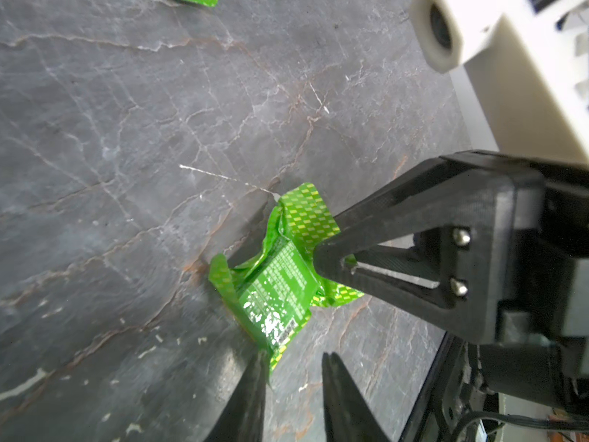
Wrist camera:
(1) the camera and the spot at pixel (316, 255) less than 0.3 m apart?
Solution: Yep.
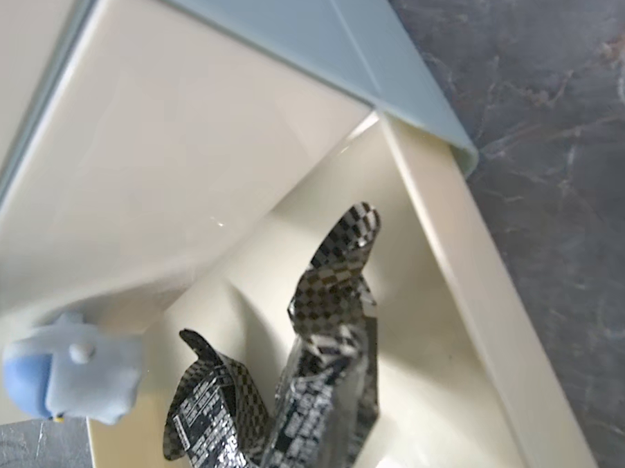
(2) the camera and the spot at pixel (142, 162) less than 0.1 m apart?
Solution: Yep.
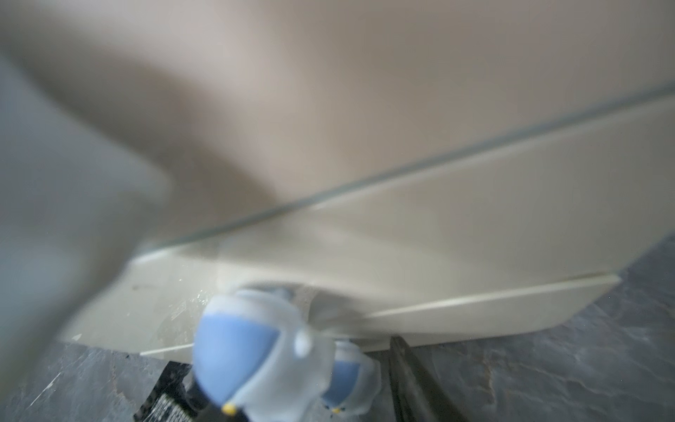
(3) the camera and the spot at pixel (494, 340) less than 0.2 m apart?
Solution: Yep.
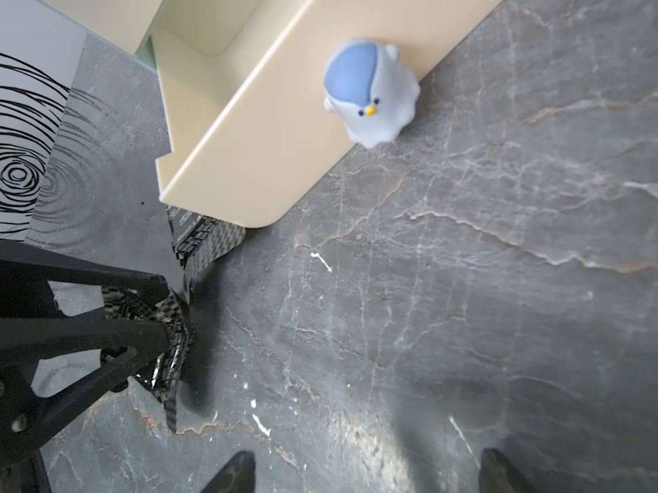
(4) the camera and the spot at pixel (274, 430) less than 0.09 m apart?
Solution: Nope.
